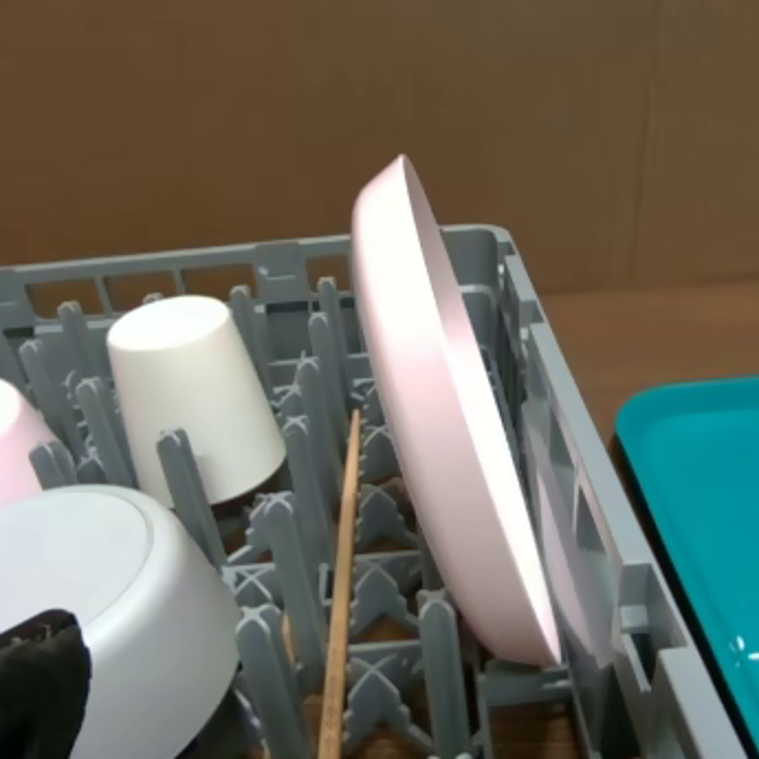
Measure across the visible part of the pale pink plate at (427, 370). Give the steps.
Actual span ≈ 14.5 cm
Edges: (374, 180), (515, 661)
Span in the image = √((515 - 374)² + (661 - 180)²) = 501 px
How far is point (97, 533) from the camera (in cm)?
23.2
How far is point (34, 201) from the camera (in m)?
0.554
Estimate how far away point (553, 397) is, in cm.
27.3
